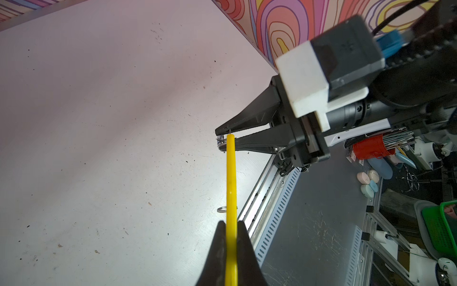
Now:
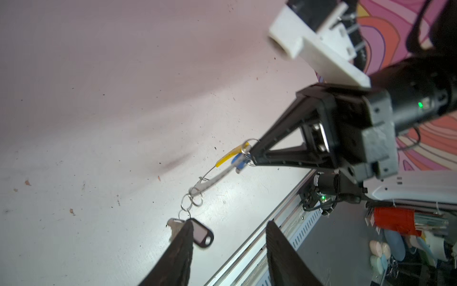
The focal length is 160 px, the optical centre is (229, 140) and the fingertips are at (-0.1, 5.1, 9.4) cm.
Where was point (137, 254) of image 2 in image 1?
[154, 261]
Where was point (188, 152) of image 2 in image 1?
[166, 175]
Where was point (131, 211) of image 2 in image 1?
[138, 234]
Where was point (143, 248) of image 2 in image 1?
[157, 255]
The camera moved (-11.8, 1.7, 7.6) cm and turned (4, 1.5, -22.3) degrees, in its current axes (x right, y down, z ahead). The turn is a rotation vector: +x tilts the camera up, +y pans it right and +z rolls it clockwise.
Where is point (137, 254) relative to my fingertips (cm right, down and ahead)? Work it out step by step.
Match in image 1: (154, 261)
Lens distortion: small, but non-square pixels can throw off triangulation
Depth ≈ 26.7 cm
Right of the camera ≈ -15.4 cm
Down from the camera ≈ 17.8 cm
Offset = (right, down, depth) - fingertips = (-15.4, 17.8, 26.7) - (-0.1, 5.1, 9.4) = (-15.3, 12.7, 17.3) cm
Between the fingers? no
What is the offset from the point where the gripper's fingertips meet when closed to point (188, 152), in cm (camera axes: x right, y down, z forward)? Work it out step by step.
Match in image 1: (166, 175)
Lens distortion: small
Without the rotation = (166, 175) rotated by (-4, -1.5, 22.3) degrees = (149, 159)
Shift in x = 149 - 188 = -39 px
Pixels from centre = 149 - 229 = -80 px
Depth = (focal length · move right - pixels from centre · move ahead) / shift = (160 · (-11.8) - (-80) · 7.6) / (-39) = (-1888 - (-608)) / (-39) = -1280 / (-39) = 32.8 cm
Right of the camera = (x - centre x) · depth / focal length = (188 - 229) · 32.8 / 160 = -8.4 cm
Down from the camera = (y - centre y) · depth / focal length = (152 - 140) · 32.8 / 160 = 2.5 cm
Offset = (right, down, depth) - fingertips = (-8.4, 2.5, 32.8) - (-0.1, 5.1, 9.4) = (-8.3, -2.6, 23.4) cm
Between the fingers? no
